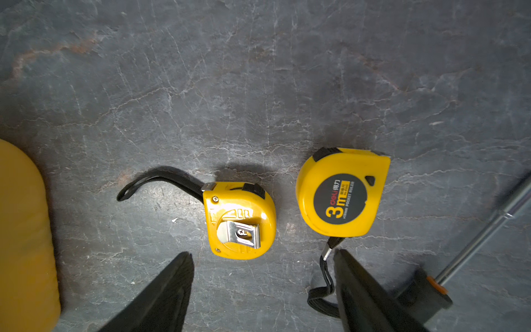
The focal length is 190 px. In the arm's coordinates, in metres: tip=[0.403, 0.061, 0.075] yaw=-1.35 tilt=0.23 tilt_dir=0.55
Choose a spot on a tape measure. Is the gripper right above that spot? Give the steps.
Tape measure: at (240, 212)
Where the gripper would land: (267, 219)
Offset right in the picture ≈ -0.020 m
Offset up in the picture ≈ 0.004 m
Picture right, in the arm's axes = (cos(yaw), sin(yaw)) = (cos(-1.35), sin(-1.35)) = (0.219, -0.976)
Picture up, in the arm's axes = (-sin(yaw), cos(yaw)) = (0.976, 0.219)
Move = offset right · picture right + offset up · picture up = -0.020 · (0.219, -0.976) + 0.004 · (0.976, 0.219) = (0.000, 0.020) m
New position = tip + move = (0.403, 0.061) + (0.000, 0.020) = (0.403, 0.081) m
Length of the move = √(0.000² + 0.020²) = 0.02000 m
Lined up (within 0.02 m)? 0.02000 ≥ 0.02, so no
